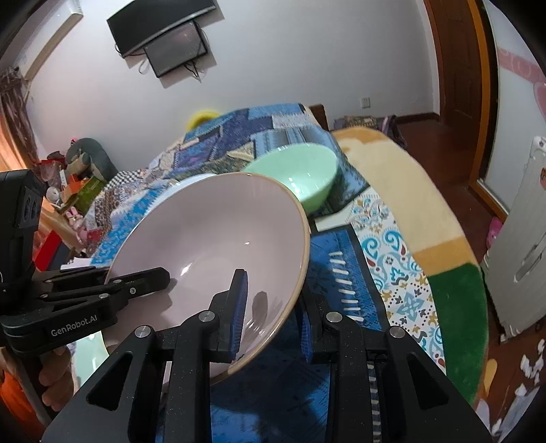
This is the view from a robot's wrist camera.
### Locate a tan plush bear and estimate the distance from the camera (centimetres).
not in this picture

### Report the depth value at the pink bowl located at (211, 231).
around 18 cm

### camera to pixel (149, 136) distance pls
around 136 cm

### For this image, determine the depth of pixel (327, 398).
around 11 cm

